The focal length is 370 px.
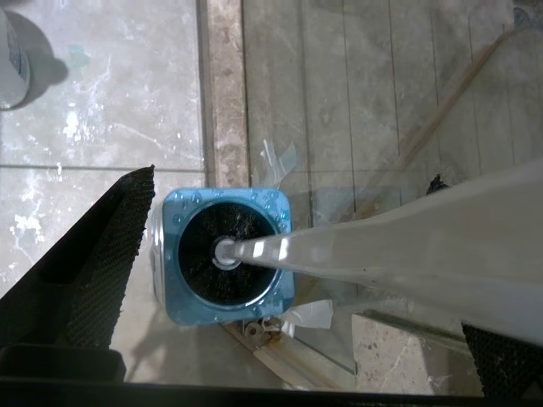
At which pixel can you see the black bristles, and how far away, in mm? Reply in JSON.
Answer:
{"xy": [208, 271], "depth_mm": 277}

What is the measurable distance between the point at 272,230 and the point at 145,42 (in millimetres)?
305

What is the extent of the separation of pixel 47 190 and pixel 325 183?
335 mm

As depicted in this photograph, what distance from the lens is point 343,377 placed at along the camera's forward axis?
0.268m

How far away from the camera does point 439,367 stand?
7.17 inches

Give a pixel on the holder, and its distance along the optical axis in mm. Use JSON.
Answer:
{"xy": [173, 304], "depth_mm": 260}

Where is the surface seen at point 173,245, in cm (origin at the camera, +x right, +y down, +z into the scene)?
(-7.2, 3.1, 26.3)

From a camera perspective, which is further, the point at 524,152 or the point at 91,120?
the point at 524,152

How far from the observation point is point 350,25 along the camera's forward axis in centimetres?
53.4

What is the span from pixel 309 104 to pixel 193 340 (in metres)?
0.339

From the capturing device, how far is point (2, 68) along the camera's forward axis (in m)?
0.309

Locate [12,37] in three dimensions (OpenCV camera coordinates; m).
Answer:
(-0.239, -0.153, 0.321)

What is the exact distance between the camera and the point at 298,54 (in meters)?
0.498

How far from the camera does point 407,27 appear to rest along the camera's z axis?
1.886 ft

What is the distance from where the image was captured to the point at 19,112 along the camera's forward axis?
376 mm

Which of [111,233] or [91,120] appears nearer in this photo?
[111,233]

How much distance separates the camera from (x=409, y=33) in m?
0.576

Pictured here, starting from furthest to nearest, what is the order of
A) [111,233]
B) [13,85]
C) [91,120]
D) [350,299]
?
1. [91,120]
2. [13,85]
3. [350,299]
4. [111,233]

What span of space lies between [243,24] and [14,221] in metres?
0.340

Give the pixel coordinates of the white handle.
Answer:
(401, 249)
